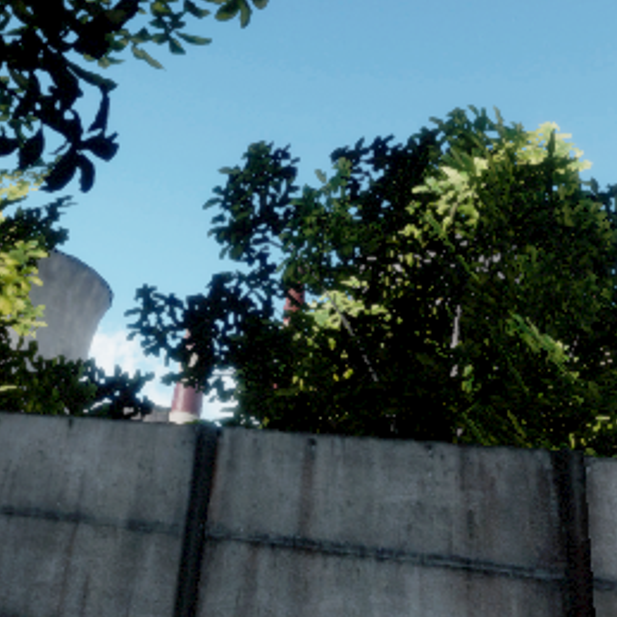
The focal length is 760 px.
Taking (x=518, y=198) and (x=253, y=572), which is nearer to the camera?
(x=253, y=572)

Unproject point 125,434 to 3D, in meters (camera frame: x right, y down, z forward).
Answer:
(-1.72, 1.17, 6.85)

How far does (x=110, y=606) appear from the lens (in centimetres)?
625

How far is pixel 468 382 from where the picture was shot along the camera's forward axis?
1065 cm

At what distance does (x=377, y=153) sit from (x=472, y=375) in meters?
4.31

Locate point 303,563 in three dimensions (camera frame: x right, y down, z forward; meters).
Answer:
(-0.09, 2.05, 6.25)

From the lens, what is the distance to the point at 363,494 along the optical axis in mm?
6420

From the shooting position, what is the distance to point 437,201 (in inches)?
483

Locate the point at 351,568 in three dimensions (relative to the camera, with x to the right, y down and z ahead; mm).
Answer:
(276, 2045, 6198)

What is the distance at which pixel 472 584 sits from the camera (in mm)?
6076

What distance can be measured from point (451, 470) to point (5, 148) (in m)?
4.65

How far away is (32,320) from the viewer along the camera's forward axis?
45.0 ft

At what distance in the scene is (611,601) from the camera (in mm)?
6059

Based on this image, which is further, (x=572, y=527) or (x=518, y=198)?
(x=518, y=198)

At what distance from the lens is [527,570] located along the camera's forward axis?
6.08m

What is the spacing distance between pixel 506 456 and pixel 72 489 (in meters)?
3.70

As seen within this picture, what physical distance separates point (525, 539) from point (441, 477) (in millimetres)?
722

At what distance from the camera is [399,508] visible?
20.8 ft

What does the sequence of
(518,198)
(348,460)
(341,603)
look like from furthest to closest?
(518,198), (348,460), (341,603)

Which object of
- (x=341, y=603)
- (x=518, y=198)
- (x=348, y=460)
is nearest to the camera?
(x=341, y=603)

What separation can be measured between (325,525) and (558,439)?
501 cm

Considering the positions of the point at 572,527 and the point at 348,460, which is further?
the point at 348,460

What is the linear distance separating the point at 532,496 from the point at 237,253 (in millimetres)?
5563
